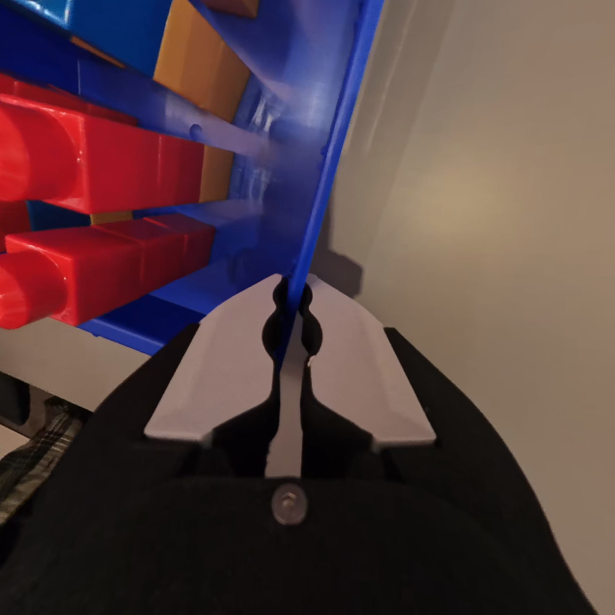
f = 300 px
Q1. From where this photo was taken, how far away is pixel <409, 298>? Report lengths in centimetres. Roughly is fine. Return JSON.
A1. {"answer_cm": 21}

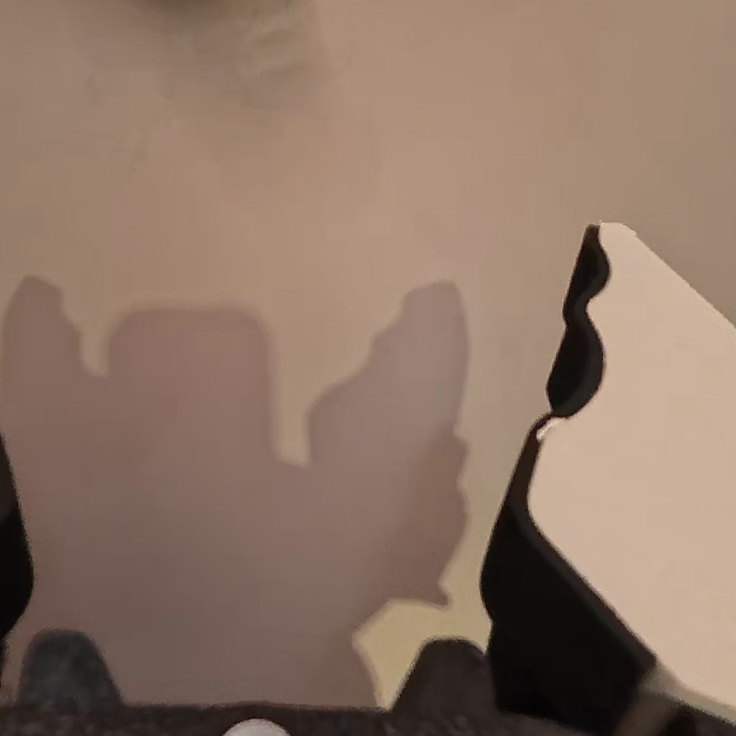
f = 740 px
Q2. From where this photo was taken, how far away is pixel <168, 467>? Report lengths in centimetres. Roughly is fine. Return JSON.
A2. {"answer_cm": 21}

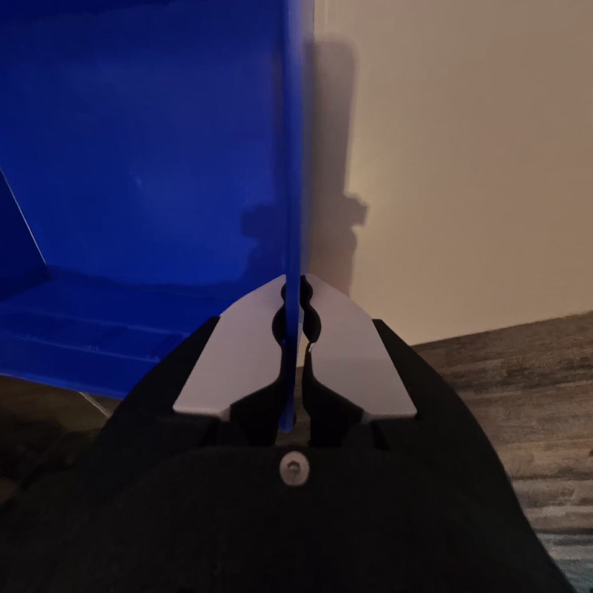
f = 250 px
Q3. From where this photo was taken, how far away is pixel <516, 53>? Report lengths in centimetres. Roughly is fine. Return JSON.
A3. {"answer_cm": 15}

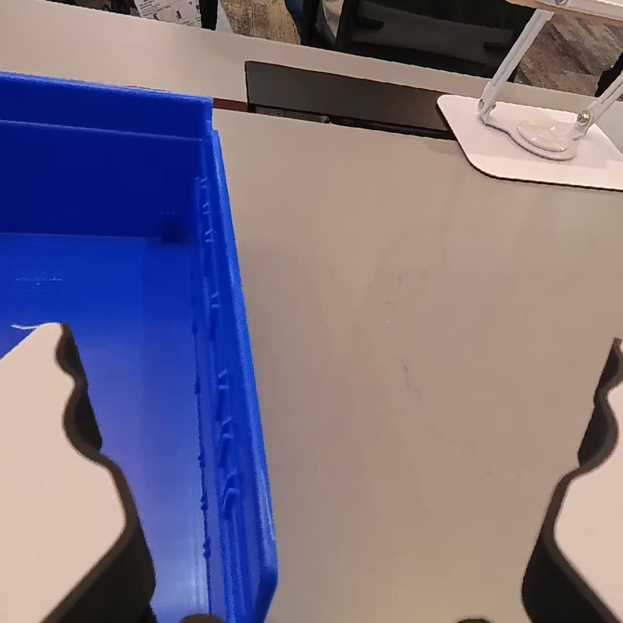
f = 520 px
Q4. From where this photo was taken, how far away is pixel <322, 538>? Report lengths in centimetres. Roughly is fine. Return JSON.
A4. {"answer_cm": 26}

